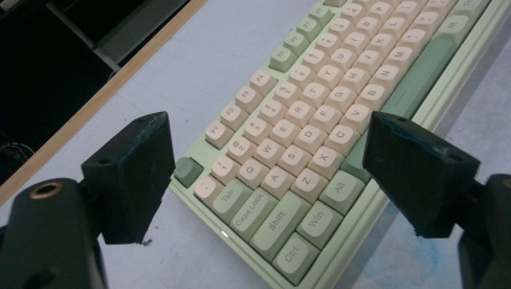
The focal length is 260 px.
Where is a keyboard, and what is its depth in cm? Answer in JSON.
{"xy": [271, 181], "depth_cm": 16.9}
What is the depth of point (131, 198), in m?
0.074
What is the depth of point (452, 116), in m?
0.176
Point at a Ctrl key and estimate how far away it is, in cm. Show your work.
Pixel: (299, 253)
Endpoints: (285, 273), (307, 242)
Size in pixels = √((307 - 285)² + (273 - 242)²) = 38 px
Actual size ≈ 2.0 cm
Depth = focal length × actual size / size in pixels = 260 × 2.0 / 38 = 13.7 cm
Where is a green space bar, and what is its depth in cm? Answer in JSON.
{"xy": [420, 80], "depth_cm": 16.8}
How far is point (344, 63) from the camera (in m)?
0.198
